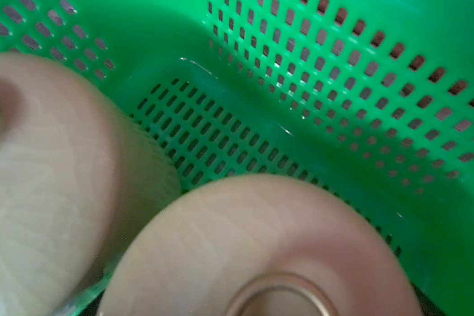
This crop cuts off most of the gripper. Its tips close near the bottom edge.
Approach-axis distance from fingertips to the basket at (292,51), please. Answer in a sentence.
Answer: Depth-wise, along the approach, the basket lies in front of the fingers by 7.9 centimeters.
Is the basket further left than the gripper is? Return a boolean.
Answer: false
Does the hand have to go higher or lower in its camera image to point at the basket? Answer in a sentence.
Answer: To be aimed dead at the basket, I should move in my camera view up.
